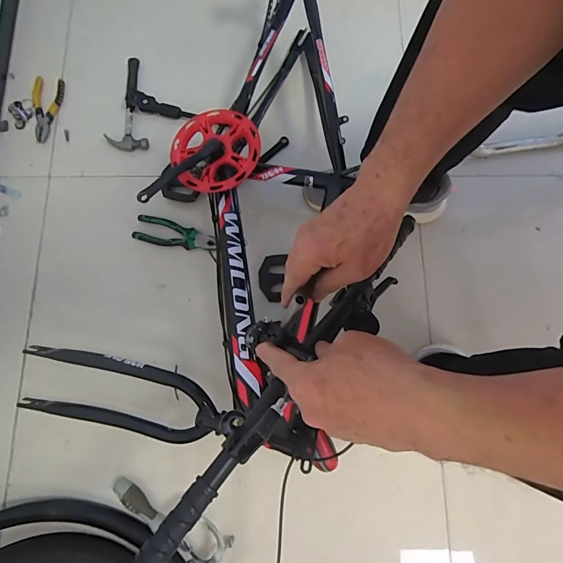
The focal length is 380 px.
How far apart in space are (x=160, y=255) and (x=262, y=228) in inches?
9.23

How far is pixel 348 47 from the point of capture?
40.09 inches

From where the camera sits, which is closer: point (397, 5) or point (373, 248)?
point (373, 248)

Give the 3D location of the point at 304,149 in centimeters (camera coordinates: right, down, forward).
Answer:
(5.0, -29.2, 82.6)

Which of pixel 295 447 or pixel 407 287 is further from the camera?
pixel 407 287

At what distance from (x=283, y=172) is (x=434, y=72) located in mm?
432

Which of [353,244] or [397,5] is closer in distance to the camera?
[353,244]

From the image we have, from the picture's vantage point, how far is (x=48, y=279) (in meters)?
0.75

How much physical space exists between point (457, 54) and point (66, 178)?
0.77 m

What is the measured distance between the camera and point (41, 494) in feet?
2.20

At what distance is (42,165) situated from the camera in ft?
2.54

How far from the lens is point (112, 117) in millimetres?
805

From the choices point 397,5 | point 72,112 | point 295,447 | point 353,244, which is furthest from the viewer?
point 397,5

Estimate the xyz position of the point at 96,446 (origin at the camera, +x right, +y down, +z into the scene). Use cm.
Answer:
(-34.6, 30.7, 69.8)

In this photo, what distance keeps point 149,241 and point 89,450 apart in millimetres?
411

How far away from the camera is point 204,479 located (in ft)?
1.26

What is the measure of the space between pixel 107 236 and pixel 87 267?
0.07m

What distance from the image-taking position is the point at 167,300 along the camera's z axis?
76.0 centimetres

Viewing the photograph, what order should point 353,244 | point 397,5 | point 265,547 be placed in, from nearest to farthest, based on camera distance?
1. point 353,244
2. point 265,547
3. point 397,5

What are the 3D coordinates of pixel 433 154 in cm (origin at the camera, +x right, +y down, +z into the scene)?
(12.4, -10.5, 31.0)

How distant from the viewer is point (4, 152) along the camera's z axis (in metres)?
0.77

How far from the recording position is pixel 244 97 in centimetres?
72.2

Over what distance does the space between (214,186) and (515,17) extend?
0.48m
